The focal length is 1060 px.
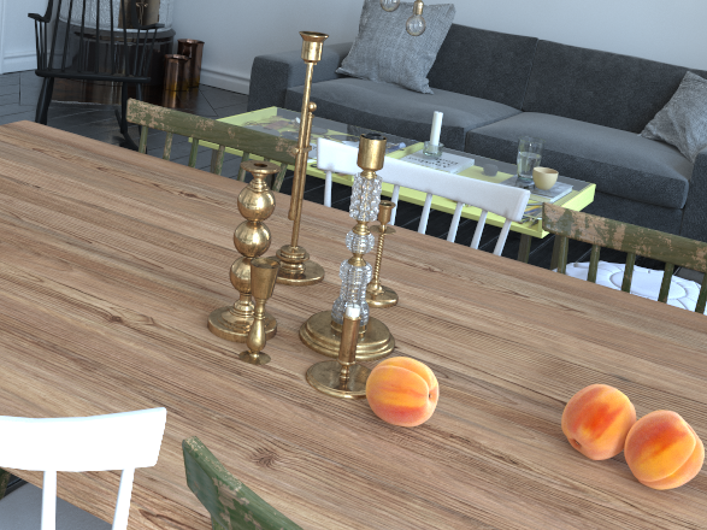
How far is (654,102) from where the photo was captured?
503 cm

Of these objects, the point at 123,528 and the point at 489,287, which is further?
the point at 489,287

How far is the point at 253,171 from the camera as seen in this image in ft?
4.80

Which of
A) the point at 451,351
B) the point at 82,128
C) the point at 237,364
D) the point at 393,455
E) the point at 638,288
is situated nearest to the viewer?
the point at 393,455

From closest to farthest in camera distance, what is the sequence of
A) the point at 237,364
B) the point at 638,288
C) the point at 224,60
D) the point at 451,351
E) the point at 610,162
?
the point at 237,364
the point at 451,351
the point at 638,288
the point at 610,162
the point at 224,60

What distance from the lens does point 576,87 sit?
519cm

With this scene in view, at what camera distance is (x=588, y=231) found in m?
1.98

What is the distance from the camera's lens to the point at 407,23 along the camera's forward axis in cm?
371

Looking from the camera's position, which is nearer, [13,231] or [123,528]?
[123,528]

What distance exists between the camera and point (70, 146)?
234 cm

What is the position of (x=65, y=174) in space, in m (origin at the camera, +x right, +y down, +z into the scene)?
(-0.59, -0.18, 2.15)

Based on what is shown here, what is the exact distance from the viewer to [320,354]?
1.52 m

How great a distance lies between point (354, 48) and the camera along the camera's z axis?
17.7ft

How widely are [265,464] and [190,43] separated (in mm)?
5566

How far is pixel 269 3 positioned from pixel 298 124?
18.1 ft

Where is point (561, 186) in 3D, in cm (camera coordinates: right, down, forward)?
(236, -90, 1213)

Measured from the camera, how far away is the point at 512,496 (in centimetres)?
125

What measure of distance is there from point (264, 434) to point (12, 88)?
16.8ft

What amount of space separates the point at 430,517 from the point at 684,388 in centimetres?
56

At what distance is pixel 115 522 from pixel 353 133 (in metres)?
11.6

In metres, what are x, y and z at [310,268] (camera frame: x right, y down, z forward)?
(-0.07, 0.00, 1.81)

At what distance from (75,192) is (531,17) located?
4.07 m

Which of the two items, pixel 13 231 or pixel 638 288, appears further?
pixel 638 288
